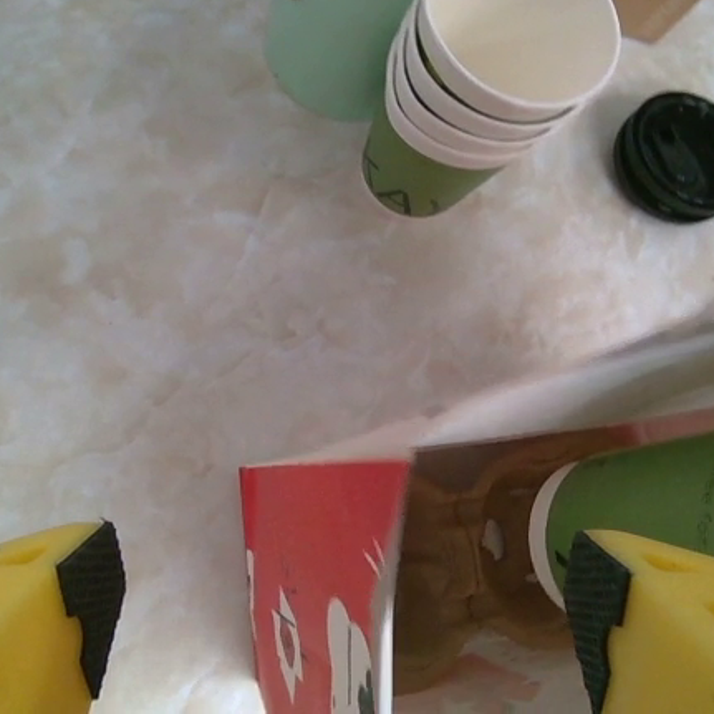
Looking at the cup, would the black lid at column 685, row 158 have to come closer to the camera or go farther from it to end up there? closer
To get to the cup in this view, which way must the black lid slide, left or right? left
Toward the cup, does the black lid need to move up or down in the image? up
